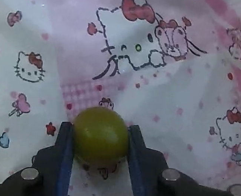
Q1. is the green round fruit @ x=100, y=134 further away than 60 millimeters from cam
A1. yes

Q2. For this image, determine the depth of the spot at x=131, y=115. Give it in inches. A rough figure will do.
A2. 5 inches

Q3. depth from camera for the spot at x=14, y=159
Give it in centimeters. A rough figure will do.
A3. 11 centimeters

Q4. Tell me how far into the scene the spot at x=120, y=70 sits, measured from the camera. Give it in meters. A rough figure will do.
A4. 0.14 meters

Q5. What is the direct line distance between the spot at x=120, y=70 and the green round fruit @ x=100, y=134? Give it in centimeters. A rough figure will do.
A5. 5 centimeters

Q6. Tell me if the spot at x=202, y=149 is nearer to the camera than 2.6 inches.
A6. no

